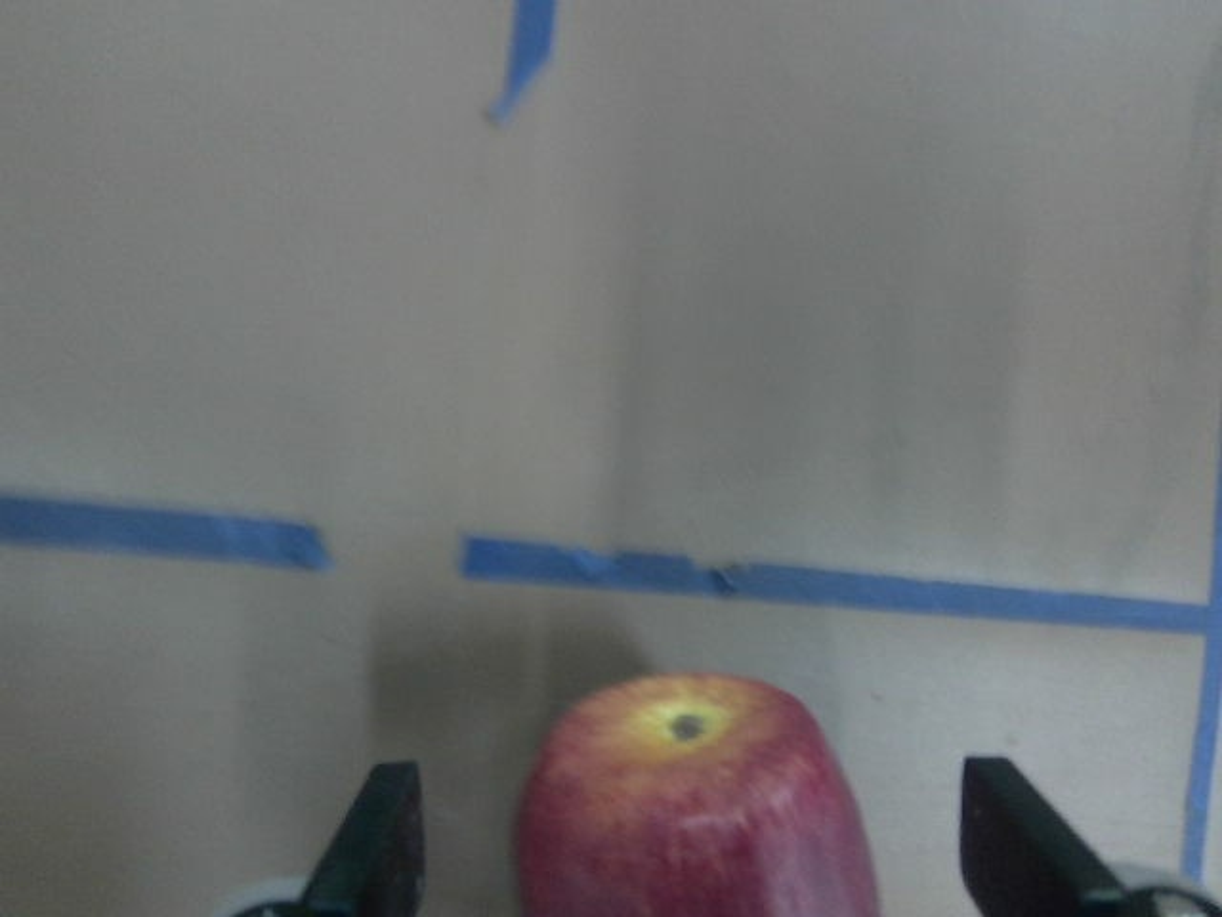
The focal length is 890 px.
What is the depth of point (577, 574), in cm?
22.8
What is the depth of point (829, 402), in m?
0.25
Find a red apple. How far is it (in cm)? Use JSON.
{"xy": [684, 793], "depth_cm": 18.8}
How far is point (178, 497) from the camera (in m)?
0.20
